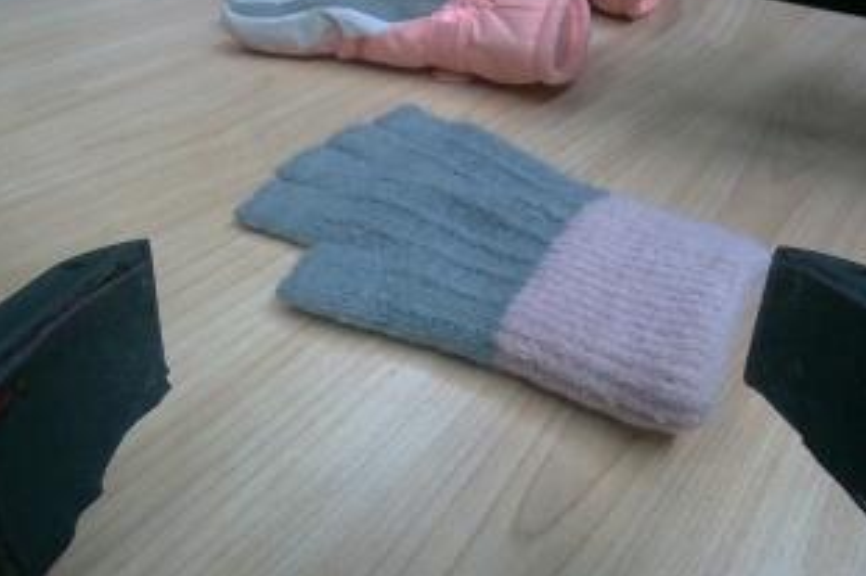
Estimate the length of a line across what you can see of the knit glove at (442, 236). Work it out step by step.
Actual size ≈ 15.3 cm
Edges: (277, 179), (733, 336)
Size in pixels = √((733 − 277)² + (336 − 179)²) = 482 px
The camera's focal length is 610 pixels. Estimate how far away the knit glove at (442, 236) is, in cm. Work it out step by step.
Distance from the camera = focal length × actual size ÷ size in pixels = 610 × 15.3 ÷ 482 = 19.4 cm
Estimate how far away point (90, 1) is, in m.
0.410
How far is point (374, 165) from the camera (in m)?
0.225
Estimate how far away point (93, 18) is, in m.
0.383
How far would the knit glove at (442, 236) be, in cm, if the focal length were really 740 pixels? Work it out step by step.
Distance from the camera = focal length × actual size ÷ size in pixels = 740 × 15.3 ÷ 482 = 23.5 cm
